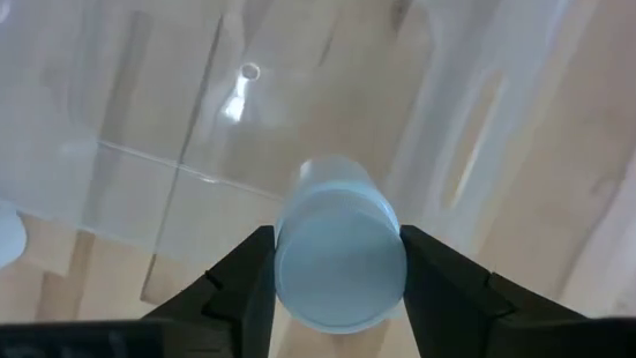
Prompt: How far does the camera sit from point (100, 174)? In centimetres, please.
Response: 20.4

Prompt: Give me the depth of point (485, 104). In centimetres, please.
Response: 20.1

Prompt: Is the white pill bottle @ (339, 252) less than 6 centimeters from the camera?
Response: No.

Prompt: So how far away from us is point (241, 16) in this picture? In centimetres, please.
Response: 19.0

